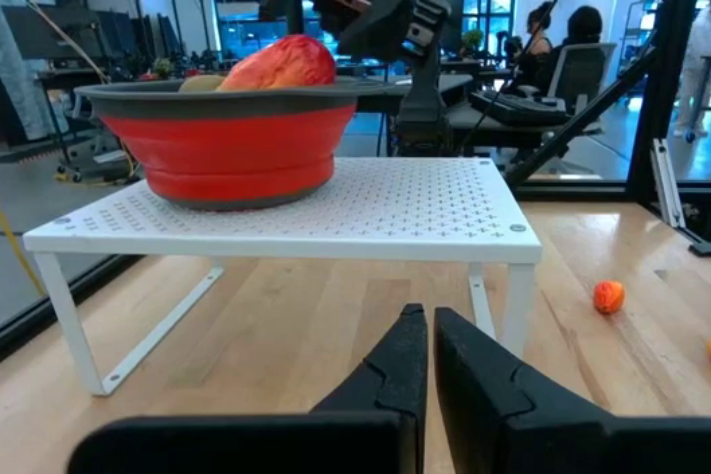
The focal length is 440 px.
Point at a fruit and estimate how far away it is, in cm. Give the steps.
Location: (295, 62)
Endpoints: (235, 65), (332, 58)
Apparent size = √((332 - 235)² + (65 - 58)²) = 97 px
Physical size ≈ 6.6 cm
Depth = focal length · physical size / apparent size = 440 · 6.6 / 97 = 29.9 cm
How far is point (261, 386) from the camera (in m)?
0.344
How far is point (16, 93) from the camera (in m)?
3.854
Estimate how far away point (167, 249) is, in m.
0.269
